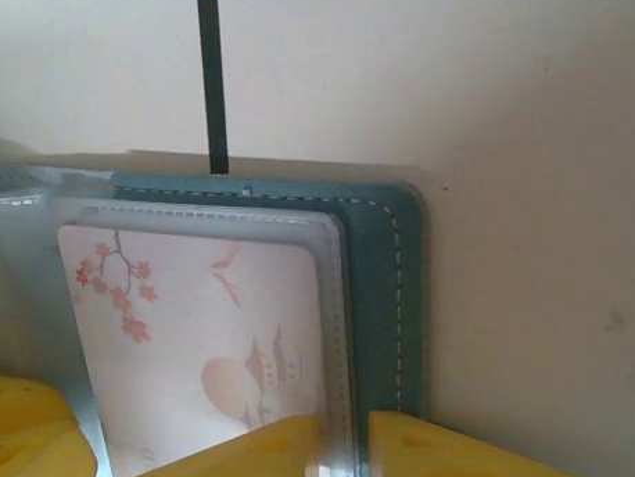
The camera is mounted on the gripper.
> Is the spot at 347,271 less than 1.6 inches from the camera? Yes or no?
no
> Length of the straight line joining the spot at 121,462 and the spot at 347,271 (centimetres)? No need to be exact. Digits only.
8
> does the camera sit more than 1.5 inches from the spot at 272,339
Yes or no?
yes
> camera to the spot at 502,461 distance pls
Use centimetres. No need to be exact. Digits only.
7
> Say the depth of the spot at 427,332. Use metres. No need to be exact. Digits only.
0.09
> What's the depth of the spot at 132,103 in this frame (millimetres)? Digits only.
99
